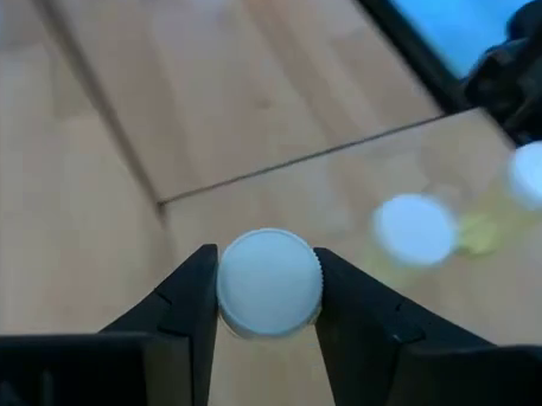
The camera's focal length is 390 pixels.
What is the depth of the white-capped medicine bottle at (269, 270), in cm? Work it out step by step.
Real span ~ 2.7 cm
Opposite edges: (269, 227), (269, 337)
Span in the image = 337 - 227 = 110 px
Distance from the camera = focal length * real span / span in the image = 390 * 2.7 / 110 = 9.6 cm
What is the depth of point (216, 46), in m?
0.340
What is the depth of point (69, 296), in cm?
24.0
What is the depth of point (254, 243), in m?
0.099
